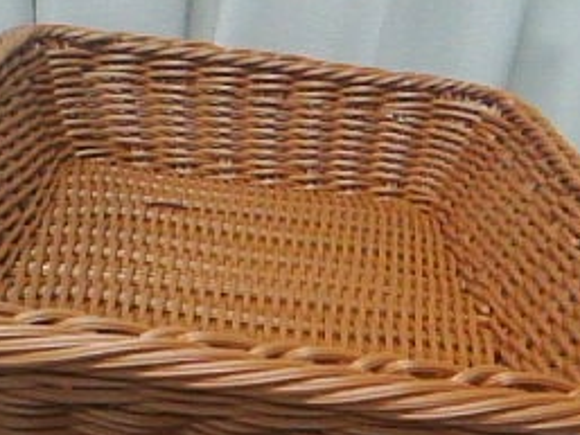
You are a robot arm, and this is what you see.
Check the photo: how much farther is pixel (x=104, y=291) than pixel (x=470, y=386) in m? My estimate is 0.149 metres.
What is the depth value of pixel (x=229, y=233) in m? 0.441 metres, roughly.
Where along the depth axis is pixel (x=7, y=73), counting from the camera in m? The camera is 0.439 metres from pixel (x=7, y=73).
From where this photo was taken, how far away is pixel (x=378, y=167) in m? 0.524 metres or so.
